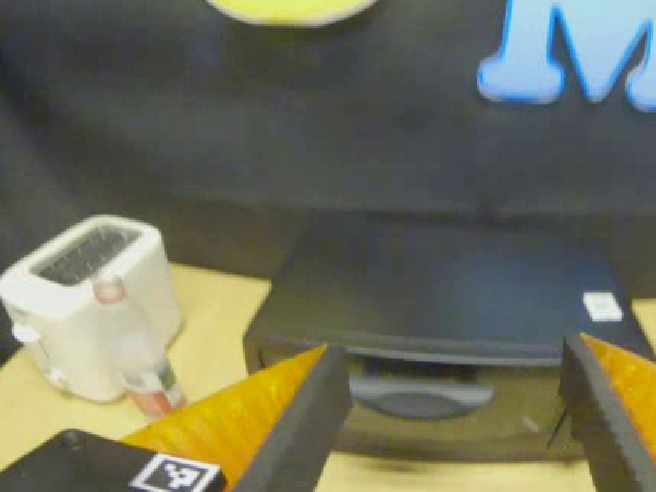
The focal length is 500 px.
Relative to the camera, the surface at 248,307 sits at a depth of 713 millimetres.
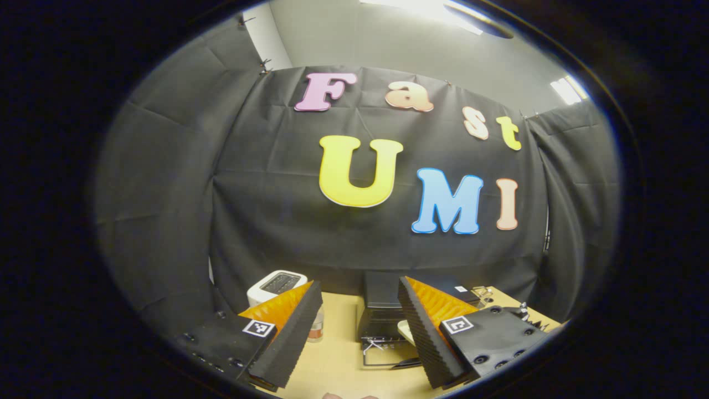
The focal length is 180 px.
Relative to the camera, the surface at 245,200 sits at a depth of 669 millimetres.
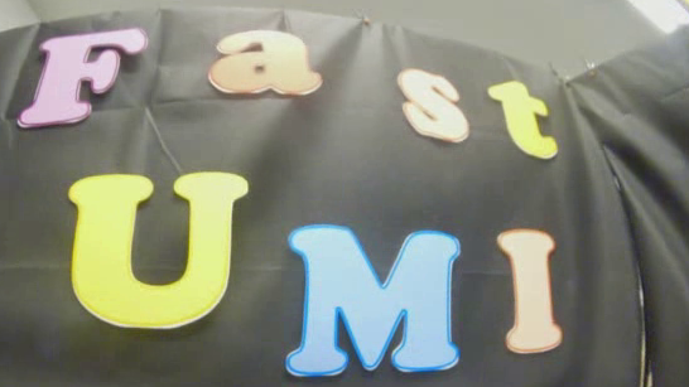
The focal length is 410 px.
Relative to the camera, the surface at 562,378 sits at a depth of 808 millimetres.
